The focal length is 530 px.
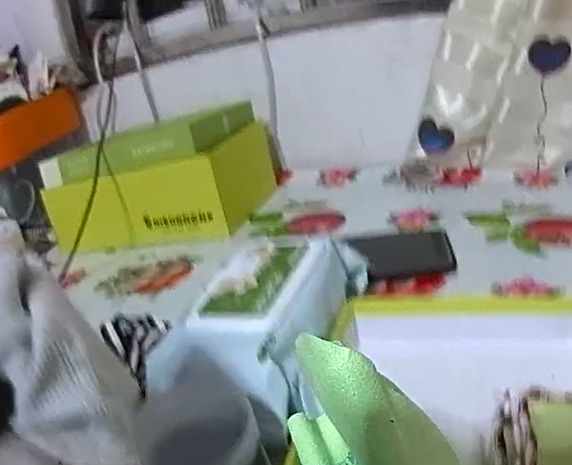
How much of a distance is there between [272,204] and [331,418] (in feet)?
1.750

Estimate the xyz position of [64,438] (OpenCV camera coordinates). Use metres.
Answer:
(-0.064, 0.052, 0.130)

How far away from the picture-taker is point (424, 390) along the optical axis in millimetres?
290

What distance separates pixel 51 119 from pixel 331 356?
0.797 m

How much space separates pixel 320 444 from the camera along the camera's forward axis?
125mm

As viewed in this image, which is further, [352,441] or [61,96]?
[61,96]

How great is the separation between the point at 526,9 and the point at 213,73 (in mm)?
418

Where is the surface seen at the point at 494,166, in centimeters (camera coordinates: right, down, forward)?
(23.9, -8.5, 58.7)

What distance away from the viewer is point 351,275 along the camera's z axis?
1.214ft

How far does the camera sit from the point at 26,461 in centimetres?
12.1

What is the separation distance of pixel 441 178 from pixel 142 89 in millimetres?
464

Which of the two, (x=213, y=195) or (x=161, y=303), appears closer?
(x=161, y=303)

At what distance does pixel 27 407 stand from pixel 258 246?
9.63 inches

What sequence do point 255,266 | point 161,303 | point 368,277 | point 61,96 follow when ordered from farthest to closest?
1. point 61,96
2. point 161,303
3. point 368,277
4. point 255,266

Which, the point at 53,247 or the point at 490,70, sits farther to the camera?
the point at 53,247

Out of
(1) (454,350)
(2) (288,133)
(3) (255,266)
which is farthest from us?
(2) (288,133)

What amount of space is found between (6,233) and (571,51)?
0.742 meters

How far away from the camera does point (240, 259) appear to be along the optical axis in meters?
0.357

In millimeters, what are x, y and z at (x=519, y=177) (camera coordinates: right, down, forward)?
(268, -74, 578)

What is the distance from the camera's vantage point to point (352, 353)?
119 mm

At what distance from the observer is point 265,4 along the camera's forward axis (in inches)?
27.04

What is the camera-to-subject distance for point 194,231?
1.921 ft

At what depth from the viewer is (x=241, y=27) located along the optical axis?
0.675 metres
